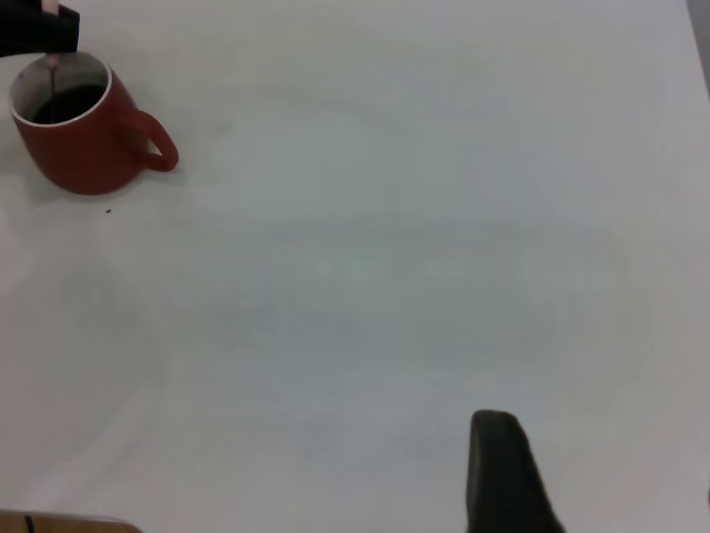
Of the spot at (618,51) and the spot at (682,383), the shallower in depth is the spot at (682,383).
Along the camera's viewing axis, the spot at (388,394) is 489 mm out.
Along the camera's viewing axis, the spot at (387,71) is 647 mm out.
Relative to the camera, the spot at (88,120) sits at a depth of 512 mm.
